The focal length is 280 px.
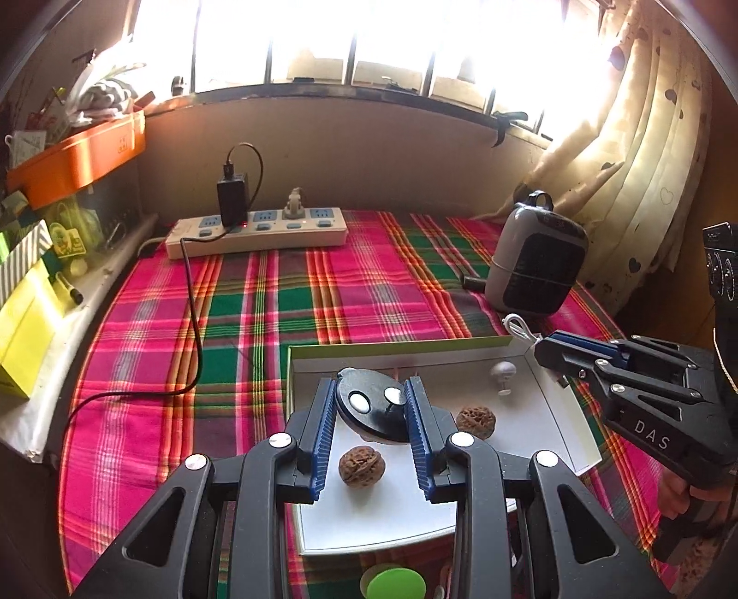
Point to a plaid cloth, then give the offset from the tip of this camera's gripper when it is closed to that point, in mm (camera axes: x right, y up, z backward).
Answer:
(258, 300), offset (-116, 49, -154)

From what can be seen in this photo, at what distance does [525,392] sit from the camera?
240 mm

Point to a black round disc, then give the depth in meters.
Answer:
(369, 406), 0.109 meters

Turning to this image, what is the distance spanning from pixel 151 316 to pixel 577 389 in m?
0.480

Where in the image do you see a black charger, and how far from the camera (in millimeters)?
(232,200), 314 millimeters

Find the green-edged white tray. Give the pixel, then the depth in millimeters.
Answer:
(406,355), 233 millimeters

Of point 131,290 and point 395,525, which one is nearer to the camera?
point 395,525

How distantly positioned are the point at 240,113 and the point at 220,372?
0.419 metres

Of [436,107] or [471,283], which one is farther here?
[436,107]

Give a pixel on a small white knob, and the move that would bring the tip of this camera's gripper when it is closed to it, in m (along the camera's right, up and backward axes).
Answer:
[502, 371], offset (0.118, -0.017, -0.099)

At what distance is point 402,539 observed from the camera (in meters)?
0.144

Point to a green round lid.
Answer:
(395,584)

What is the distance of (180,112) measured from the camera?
12.33 inches

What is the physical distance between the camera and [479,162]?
0.478 meters

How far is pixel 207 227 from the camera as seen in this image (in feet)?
1.100

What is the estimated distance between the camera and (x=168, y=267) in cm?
30.6

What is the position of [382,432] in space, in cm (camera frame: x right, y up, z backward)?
(0.5, -4.6, -10.2)

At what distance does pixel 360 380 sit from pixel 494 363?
0.192 metres

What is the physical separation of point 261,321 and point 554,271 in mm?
320

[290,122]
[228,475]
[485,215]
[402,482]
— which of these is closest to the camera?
[228,475]

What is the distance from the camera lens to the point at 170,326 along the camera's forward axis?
9.43 inches

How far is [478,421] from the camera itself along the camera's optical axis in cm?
19.1

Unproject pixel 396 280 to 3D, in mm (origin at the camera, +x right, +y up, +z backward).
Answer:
(33, 40, -341)
